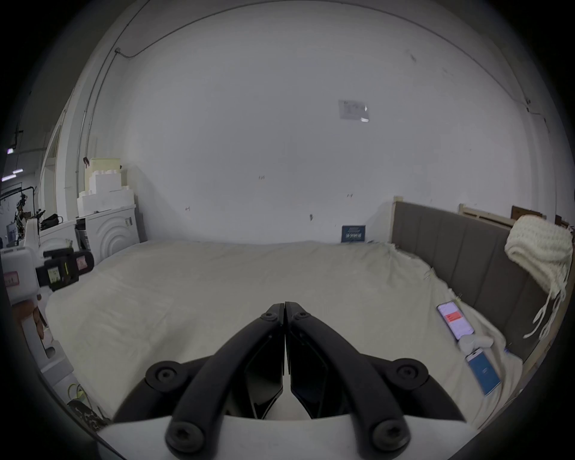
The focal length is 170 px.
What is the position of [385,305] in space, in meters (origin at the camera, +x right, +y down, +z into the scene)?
(0.323, 0.248, 0.465)

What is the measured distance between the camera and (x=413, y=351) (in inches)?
10.84

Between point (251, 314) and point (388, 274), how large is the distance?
1.916ft

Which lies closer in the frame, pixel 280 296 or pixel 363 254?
pixel 280 296

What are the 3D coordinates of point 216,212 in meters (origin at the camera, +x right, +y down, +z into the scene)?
(-0.547, -0.134, 1.221)

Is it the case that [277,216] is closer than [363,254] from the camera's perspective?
No

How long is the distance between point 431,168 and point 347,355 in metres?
1.569

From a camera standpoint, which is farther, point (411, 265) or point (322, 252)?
point (322, 252)

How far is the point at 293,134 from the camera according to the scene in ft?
3.445

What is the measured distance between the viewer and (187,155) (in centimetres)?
113.0

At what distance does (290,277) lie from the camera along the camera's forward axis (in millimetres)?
696

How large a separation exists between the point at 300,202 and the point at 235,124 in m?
0.760

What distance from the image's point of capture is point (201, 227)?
126.0cm

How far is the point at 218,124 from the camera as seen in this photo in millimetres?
1059

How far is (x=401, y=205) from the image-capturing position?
92.4 centimetres

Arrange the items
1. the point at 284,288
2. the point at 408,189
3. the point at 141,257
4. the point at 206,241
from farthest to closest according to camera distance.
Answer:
the point at 206,241 > the point at 408,189 > the point at 141,257 > the point at 284,288

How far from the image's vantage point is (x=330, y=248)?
1.026m

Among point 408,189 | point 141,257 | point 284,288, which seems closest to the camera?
point 284,288

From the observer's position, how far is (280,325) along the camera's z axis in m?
0.080

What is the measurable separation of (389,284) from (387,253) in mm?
341

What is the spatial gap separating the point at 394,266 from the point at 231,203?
3.641ft

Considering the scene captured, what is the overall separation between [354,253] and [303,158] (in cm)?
69.9

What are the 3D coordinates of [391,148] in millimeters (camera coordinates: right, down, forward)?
(760, -601, 1004)
